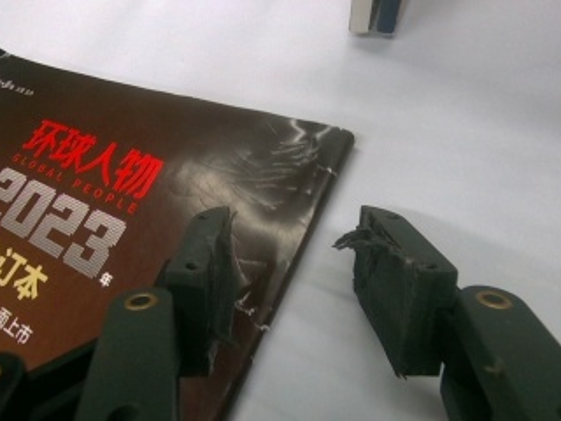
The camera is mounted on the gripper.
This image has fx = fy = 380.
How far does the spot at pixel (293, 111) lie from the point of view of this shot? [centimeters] Measured from the camera, the spot at pixel (293, 111) is 14.1 centimetres away.
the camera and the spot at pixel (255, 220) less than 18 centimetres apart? yes
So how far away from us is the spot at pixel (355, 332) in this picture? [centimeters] Measured from the camera, the spot at pixel (355, 332) is 10.3 centimetres away.
